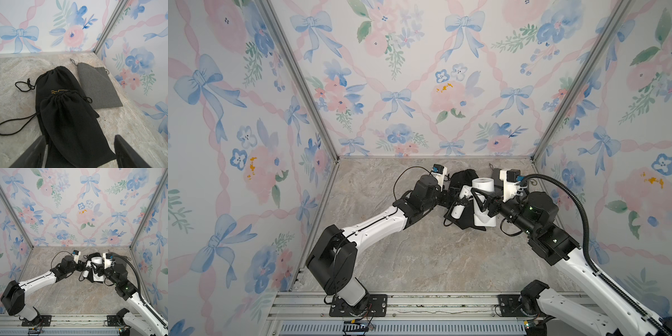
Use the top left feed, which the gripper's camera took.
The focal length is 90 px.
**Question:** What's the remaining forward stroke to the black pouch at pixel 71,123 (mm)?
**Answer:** Approximately 94 mm.

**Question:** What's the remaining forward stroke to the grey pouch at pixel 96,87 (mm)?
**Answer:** Approximately 343 mm.

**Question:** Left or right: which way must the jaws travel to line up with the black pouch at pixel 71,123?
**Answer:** Left.

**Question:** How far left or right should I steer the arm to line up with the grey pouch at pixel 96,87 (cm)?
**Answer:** Right by 7.9 cm.

